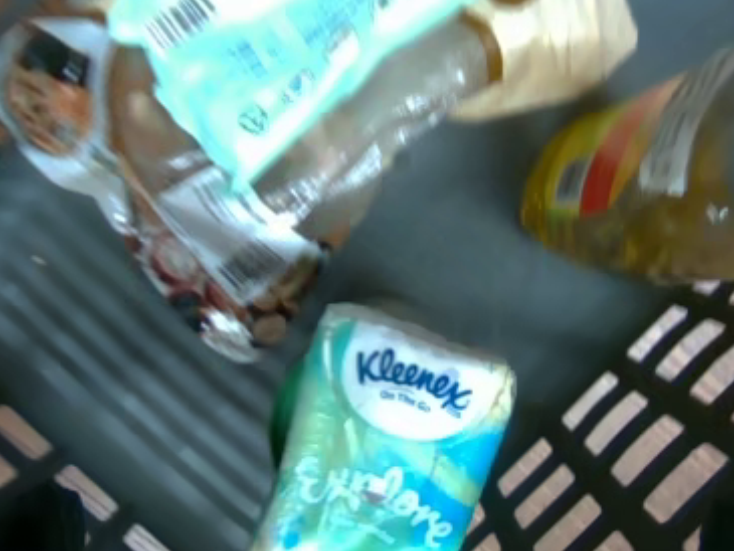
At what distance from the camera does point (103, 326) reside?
0.276 m

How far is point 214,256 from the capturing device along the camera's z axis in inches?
9.30

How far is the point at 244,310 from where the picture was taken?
0.250m

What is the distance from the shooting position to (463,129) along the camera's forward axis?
0.265 meters

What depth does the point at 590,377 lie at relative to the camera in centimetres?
26.2

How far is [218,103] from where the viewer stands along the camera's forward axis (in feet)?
0.708

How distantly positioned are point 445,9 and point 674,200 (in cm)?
10.0

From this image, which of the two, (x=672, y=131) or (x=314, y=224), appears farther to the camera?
(x=314, y=224)

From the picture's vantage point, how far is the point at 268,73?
8.37 inches

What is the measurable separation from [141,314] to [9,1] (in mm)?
125

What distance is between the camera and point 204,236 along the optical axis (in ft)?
0.765

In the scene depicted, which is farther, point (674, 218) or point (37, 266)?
point (37, 266)

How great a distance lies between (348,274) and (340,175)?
59 mm

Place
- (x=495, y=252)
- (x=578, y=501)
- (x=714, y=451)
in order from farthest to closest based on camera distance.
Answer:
(x=495, y=252) → (x=578, y=501) → (x=714, y=451)

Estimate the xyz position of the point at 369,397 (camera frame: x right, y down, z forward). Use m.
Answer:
(0.001, 0.030, 0.160)

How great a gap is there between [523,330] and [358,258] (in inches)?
2.96

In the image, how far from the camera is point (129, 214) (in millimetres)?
239

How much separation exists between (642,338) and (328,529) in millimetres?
153

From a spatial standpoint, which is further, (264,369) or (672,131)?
(264,369)

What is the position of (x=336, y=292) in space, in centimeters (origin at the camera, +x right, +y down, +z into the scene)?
(-1.2, 0.7, 27.3)

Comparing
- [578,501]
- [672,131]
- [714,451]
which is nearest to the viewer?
[672,131]

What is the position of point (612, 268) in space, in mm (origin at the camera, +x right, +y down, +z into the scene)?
(76, -2, 200)
